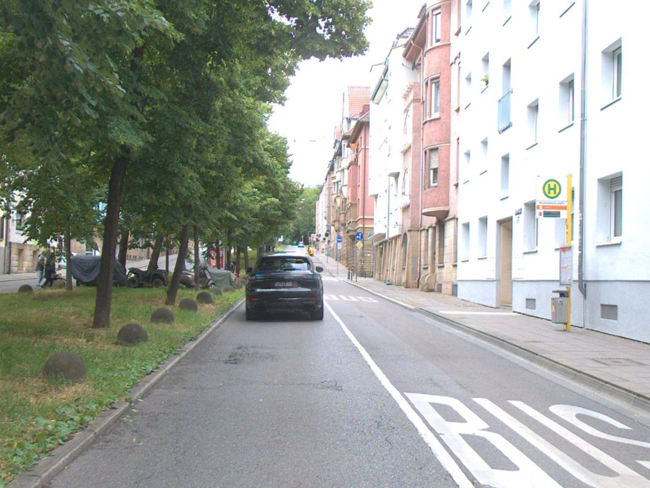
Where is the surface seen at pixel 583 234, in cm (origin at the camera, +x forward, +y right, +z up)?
(1859, 604, 22)

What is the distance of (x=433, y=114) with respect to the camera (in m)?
38.2

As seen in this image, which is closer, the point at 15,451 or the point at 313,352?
the point at 15,451

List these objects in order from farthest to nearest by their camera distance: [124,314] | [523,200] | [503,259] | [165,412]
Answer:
[503,259] → [523,200] → [124,314] → [165,412]

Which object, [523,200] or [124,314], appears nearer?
[124,314]

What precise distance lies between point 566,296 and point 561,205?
199cm

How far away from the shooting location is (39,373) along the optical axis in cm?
885

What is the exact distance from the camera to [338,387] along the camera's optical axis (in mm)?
9786

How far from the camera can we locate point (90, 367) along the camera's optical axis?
366 inches

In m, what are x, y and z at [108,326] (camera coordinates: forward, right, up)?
(14.44, -3.96, -1.44)

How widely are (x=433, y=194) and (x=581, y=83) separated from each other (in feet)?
60.6

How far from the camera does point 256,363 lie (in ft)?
38.1

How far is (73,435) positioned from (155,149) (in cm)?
929

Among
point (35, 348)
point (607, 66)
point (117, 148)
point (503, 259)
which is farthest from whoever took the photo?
point (503, 259)

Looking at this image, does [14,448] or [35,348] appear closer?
[14,448]

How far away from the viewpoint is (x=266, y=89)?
76.0 ft

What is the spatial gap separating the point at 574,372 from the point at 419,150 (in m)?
34.0

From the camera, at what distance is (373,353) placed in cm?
1304

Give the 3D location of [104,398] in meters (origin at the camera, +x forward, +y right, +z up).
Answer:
(7.76, -2.16, -1.45)

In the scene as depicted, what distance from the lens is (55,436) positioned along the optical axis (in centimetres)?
624

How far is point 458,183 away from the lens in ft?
115

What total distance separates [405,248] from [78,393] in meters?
40.3

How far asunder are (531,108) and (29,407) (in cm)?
1937
